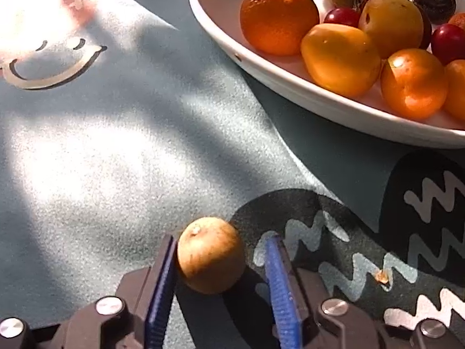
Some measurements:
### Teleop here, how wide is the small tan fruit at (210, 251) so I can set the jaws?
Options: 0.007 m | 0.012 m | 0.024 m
0.024 m

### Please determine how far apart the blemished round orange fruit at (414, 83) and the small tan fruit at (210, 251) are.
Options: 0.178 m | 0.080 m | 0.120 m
0.120 m

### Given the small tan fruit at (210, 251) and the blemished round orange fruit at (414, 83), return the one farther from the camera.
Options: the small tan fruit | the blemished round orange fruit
the blemished round orange fruit

